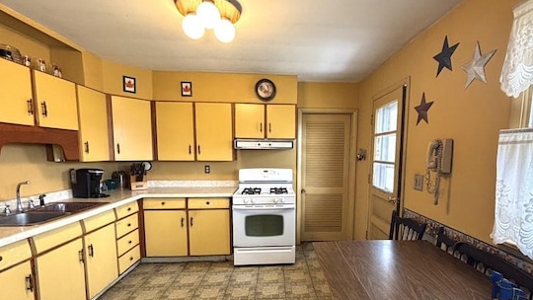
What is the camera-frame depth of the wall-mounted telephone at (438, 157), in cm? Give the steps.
Opposite edges: (440, 139), (441, 174)
Actual span across the line of sight: about 25.5 cm
Apparent span = sqrt((441 - 440)^2 + (174 - 139)^2) = 35 px
Focal length: about 240 px
Depth = focal length * actual span / apparent span = 240 * 25.5 / 35 = 174.9 cm
